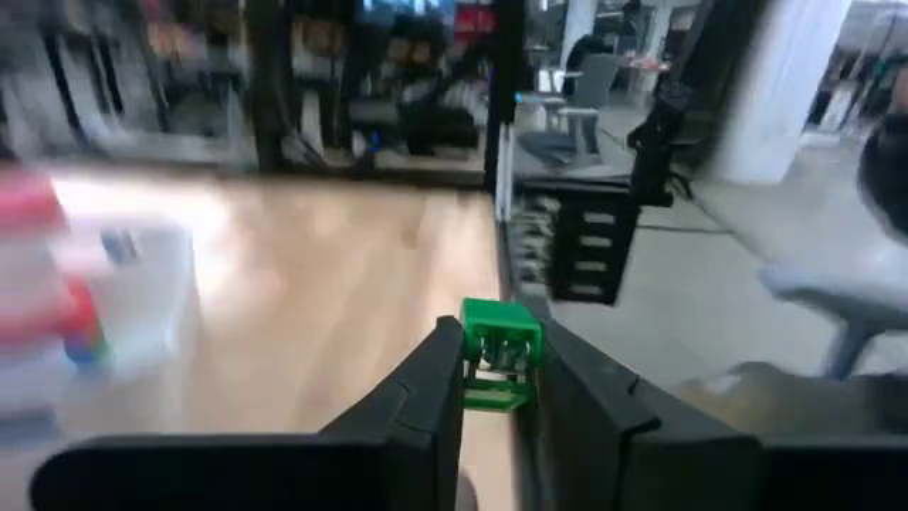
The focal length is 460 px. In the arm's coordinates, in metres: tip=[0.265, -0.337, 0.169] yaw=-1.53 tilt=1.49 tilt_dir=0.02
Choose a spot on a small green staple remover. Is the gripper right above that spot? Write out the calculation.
Small green staple remover: at (495, 354)
Spot straight below the gripper: (500, 340)
Offset right in the image ≈ -0.002 m
Offset up in the image ≈ -0.010 m
Image right, in the arm's axes = (cos(yaw), sin(yaw)) = (cos(-1.53), sin(-1.53)) = (0.041, -0.999)
Image up, in the arm's axes = (-sin(yaw), cos(yaw)) = (0.999, 0.041)
Move = offset right × image right + offset up × image up = -0.002 × (0.041, -0.999) + (-0.010) × (0.999, 0.041) = (-0.010, 0.002) m
Target = tip + move = (0.265, -0.337) + (-0.010, 0.002) = (0.255, -0.335) m
Length of the move = √((-0.010)² + 0.002²) = 0.010 m
Lined up (within 0.02 m)? 0.010 < 0.02, so yes
